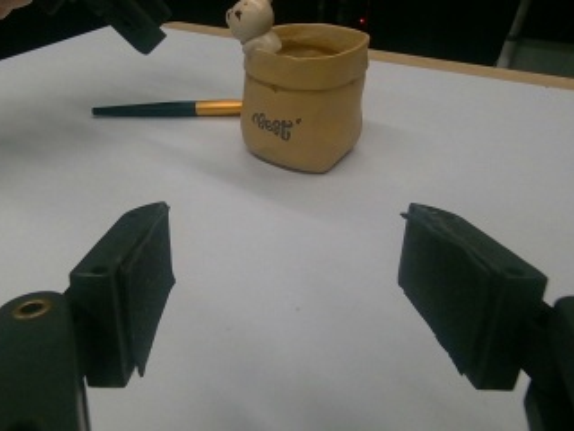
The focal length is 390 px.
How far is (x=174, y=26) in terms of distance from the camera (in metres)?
0.657

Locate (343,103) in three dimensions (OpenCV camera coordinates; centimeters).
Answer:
(3.4, -6.8, 24.0)

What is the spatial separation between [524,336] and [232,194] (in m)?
0.195

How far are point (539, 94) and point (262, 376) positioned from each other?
13.72 inches

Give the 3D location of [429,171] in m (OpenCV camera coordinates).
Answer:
(0.093, -0.029, 0.266)

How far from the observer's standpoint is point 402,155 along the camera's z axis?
0.924ft

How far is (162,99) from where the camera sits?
372 mm

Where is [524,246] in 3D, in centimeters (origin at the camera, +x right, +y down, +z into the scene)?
(12.0, 1.6, 20.9)

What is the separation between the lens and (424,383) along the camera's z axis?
15.3 cm

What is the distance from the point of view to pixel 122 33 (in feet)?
0.904

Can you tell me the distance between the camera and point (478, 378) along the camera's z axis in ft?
0.257

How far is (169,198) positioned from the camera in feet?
0.809

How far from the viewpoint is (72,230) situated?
223mm

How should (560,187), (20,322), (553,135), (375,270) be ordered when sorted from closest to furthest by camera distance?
(20,322) < (375,270) < (560,187) < (553,135)

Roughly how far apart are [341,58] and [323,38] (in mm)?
59

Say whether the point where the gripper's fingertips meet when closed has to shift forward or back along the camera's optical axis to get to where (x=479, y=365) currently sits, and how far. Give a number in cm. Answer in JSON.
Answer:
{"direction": "back", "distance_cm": 3.5}

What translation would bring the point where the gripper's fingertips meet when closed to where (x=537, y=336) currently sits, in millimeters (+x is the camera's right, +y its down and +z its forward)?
(44, 14, -42)

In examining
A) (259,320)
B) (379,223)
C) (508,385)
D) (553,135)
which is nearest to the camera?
(508,385)

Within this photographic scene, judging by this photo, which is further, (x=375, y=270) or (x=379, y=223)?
(x=379, y=223)

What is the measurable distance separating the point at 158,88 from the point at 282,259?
27.7 cm

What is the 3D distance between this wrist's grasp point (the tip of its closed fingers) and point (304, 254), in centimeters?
9.6

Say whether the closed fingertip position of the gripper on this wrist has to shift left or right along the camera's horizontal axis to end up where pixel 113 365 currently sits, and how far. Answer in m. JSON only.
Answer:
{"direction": "left", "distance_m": 0.030}

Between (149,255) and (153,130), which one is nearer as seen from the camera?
(149,255)

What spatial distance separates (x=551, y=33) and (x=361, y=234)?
64.73 inches

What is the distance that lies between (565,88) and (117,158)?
419mm

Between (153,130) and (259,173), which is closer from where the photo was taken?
(259,173)

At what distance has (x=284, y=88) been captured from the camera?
231 mm
